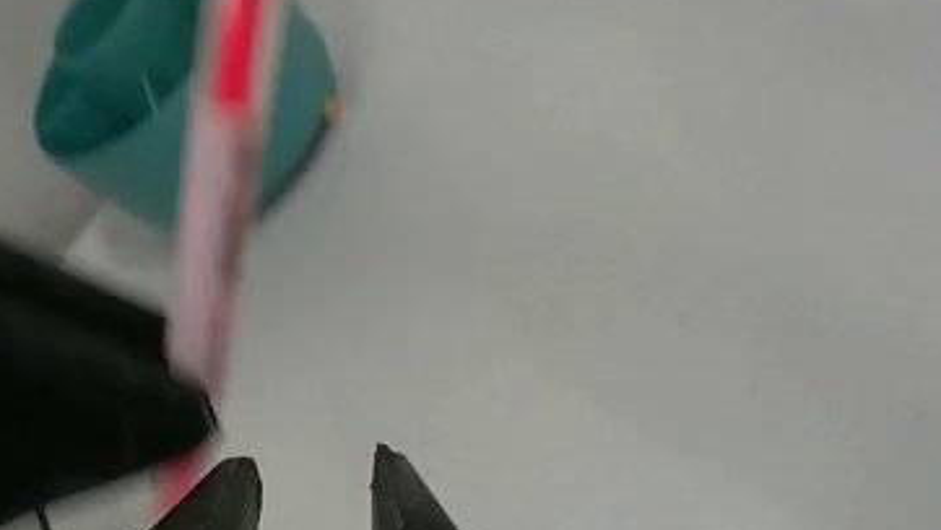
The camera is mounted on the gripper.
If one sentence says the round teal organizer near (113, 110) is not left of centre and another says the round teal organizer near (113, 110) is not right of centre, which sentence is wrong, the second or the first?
the first
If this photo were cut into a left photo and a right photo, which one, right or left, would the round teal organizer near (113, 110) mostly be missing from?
right
